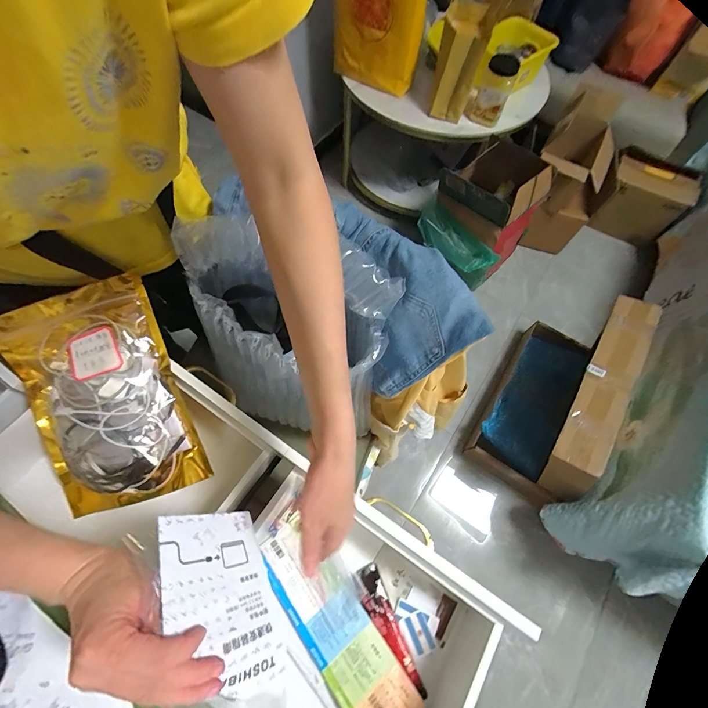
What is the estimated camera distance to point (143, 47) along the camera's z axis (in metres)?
0.189

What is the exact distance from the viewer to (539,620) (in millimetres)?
982

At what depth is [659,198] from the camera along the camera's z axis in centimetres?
126.0

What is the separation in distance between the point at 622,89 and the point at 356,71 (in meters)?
0.893

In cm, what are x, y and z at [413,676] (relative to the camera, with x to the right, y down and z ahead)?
(7.1, 38.7, 40.2)

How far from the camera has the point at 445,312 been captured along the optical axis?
391 mm

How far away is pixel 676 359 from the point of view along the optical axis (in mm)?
949

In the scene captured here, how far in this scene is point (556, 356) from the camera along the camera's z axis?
48.13 inches

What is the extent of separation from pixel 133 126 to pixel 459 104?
1.239 metres

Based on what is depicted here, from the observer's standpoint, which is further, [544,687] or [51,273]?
[544,687]

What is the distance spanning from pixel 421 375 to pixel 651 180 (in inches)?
57.67

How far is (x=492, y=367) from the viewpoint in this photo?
4.351 feet

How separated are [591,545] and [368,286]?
967 mm

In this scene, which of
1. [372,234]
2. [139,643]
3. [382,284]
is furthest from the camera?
[372,234]

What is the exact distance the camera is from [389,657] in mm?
402

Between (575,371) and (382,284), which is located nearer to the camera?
(382,284)

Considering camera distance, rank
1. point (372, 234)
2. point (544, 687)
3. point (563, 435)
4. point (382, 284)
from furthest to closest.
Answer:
1. point (544, 687)
2. point (563, 435)
3. point (372, 234)
4. point (382, 284)

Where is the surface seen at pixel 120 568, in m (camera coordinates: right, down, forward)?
(-0.186, 0.171, 0.268)

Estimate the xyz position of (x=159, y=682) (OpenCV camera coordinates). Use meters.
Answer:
(-0.134, 0.227, 0.232)

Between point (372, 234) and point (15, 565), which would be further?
point (372, 234)

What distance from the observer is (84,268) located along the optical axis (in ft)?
1.284

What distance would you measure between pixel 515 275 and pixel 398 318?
123.9 centimetres

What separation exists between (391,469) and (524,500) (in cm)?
42.8
